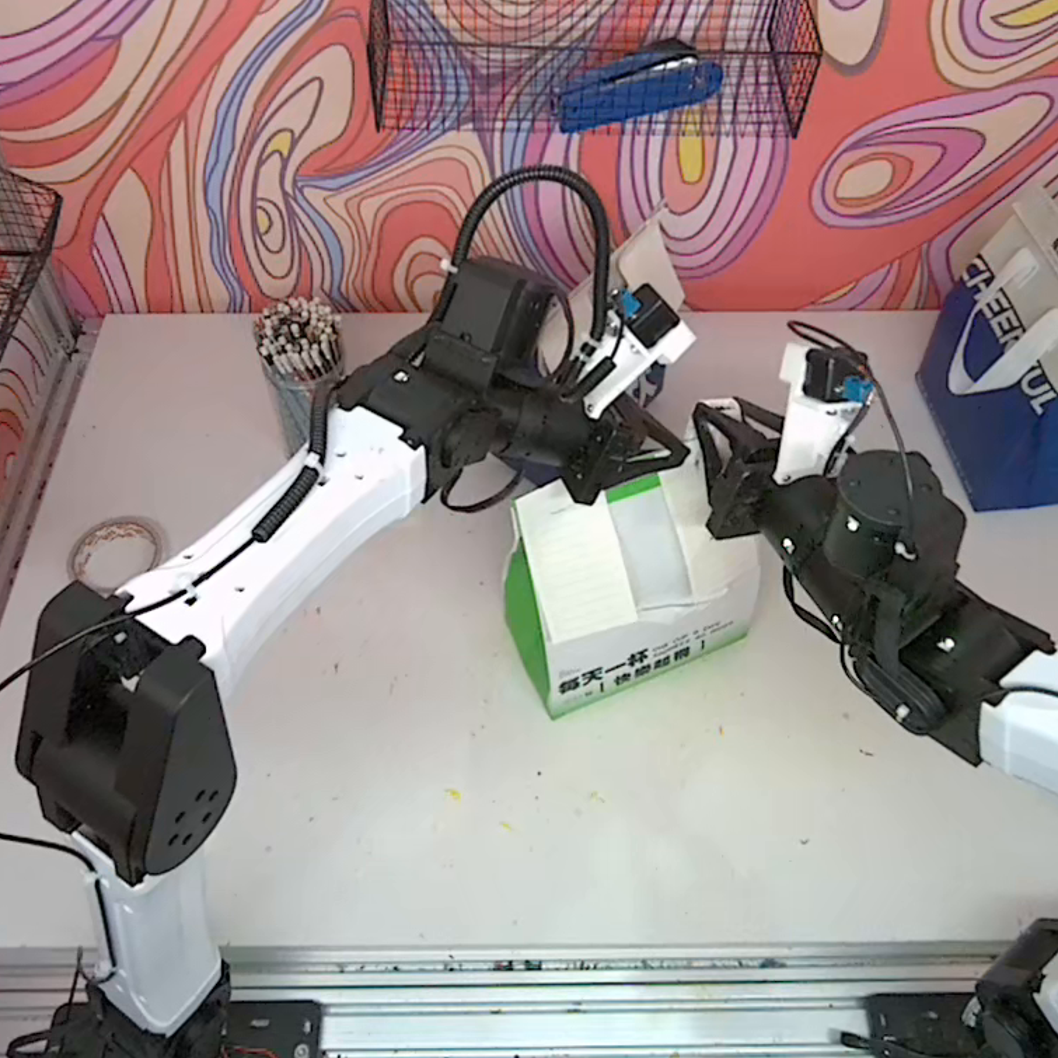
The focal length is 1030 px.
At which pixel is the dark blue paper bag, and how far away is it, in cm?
(1020, 365), 94.4 cm
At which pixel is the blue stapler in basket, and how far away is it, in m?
(671, 73), 0.904 m
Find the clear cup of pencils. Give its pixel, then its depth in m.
(297, 342), 0.956 m
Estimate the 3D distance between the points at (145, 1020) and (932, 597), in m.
0.538
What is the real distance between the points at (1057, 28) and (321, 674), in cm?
93.2
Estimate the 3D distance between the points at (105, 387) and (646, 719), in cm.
72.2
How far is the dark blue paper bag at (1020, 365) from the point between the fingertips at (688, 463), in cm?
38.9
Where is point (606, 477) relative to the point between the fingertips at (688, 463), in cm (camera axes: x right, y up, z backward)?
-6.5, -0.8, 3.8
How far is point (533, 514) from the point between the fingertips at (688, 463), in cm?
12.3
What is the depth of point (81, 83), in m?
1.015
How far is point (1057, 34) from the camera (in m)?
0.993
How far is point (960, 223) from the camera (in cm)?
116.7
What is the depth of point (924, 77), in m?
1.030
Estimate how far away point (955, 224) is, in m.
1.167
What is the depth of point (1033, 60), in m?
1.012
